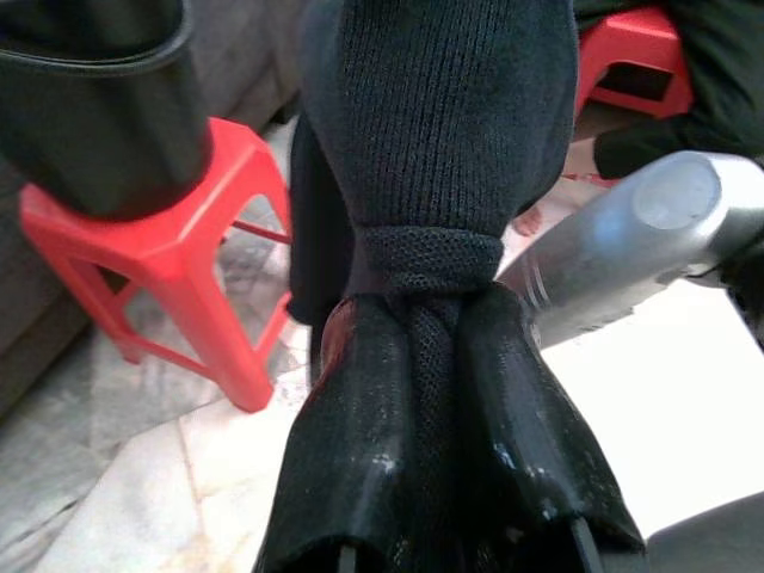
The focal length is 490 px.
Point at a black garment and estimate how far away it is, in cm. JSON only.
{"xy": [720, 30], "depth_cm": 81.4}
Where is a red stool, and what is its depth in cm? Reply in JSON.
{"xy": [162, 251], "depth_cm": 59.9}
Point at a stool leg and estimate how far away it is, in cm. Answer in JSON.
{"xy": [192, 299], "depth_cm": 65.3}
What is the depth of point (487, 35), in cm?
8.0
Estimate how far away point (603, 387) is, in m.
0.907
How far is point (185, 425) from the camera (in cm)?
87.5
